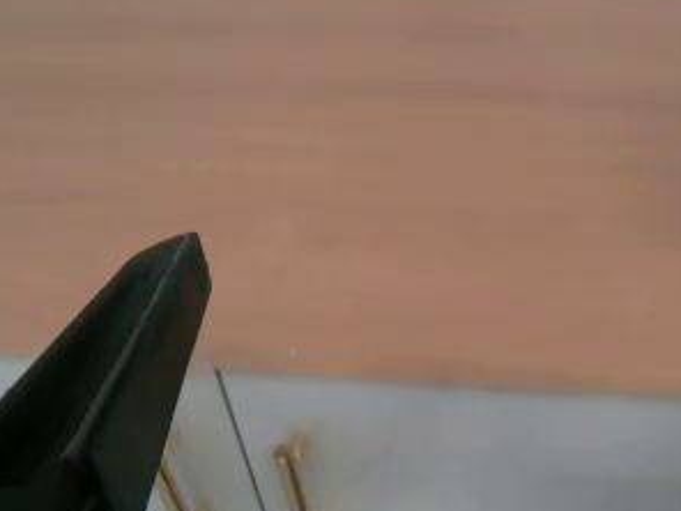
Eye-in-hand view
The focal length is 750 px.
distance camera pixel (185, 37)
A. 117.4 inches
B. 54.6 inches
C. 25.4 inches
C. 25.4 inches
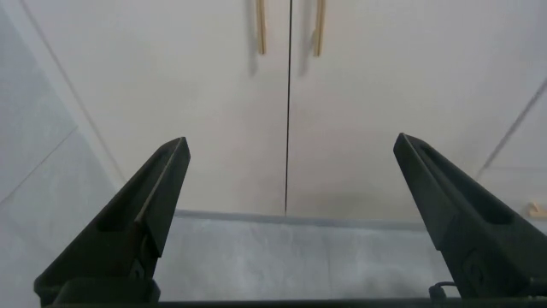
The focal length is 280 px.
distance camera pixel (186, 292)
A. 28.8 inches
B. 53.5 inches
A. 28.8 inches
